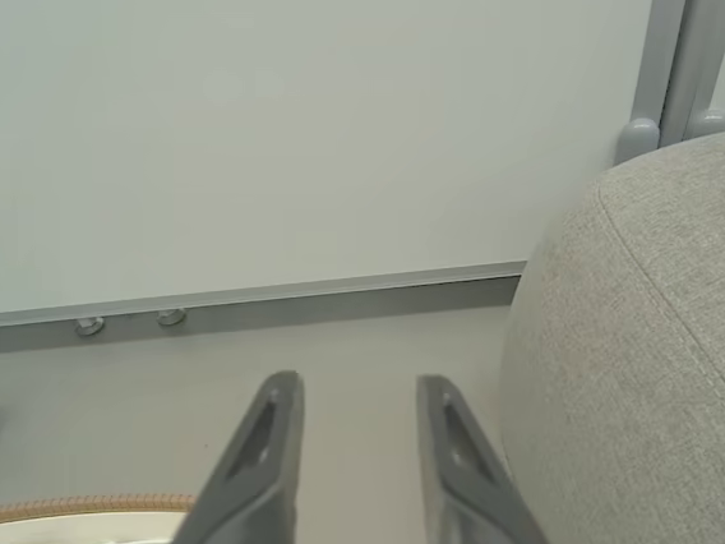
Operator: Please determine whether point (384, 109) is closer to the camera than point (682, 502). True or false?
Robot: false
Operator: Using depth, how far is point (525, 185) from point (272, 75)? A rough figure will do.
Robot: approx. 0.28 meters
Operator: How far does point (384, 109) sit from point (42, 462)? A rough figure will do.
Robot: approx. 0.51 meters
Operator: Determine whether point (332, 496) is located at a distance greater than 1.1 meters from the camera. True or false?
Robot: false
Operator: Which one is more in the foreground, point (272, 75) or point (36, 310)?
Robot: point (272, 75)
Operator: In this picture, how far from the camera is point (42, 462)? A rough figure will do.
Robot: approx. 0.64 meters
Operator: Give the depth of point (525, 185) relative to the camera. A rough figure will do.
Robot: approx. 0.67 meters
